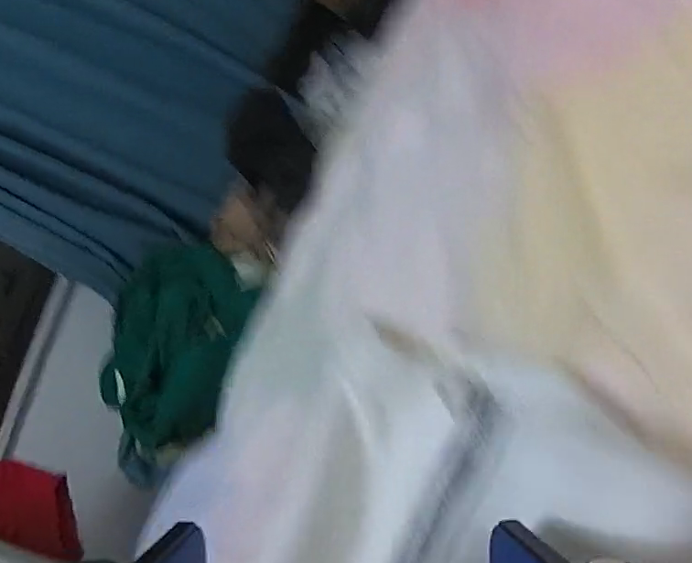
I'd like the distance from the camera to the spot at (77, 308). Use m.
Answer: 1.622 metres
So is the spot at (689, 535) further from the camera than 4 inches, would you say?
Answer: yes
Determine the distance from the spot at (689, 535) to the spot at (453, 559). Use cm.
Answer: 10.4 centimetres
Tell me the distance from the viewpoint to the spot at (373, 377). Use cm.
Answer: 36.4 centimetres
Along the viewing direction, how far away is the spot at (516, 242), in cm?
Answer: 32.1 centimetres
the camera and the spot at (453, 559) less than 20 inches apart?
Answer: yes
